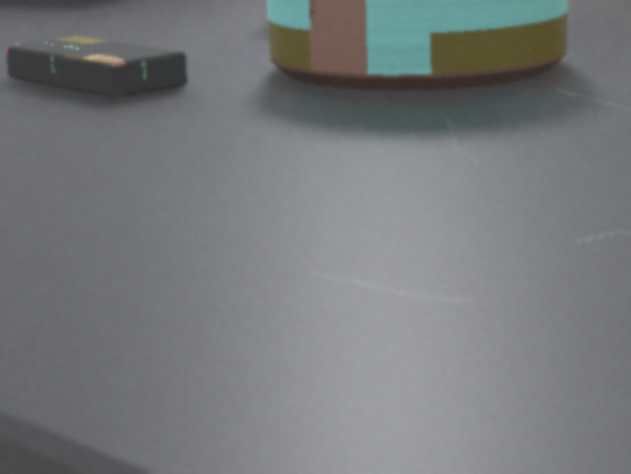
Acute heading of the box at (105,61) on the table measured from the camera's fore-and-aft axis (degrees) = 42
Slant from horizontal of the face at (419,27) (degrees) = 90
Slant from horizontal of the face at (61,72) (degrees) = 90
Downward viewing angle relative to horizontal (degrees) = 16
